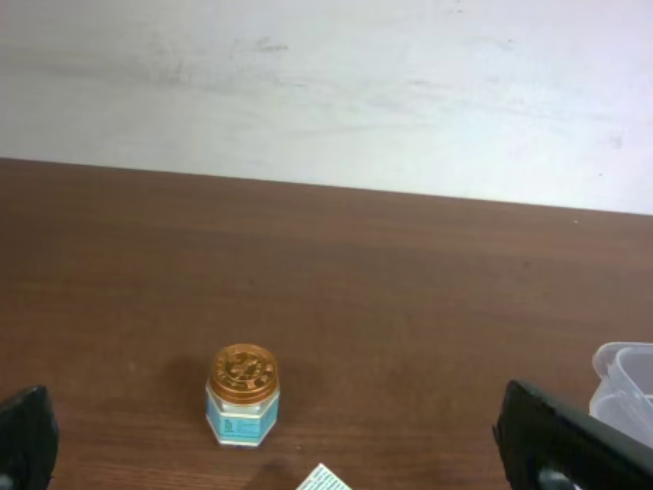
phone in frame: Nope
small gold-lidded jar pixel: x=245, y=394
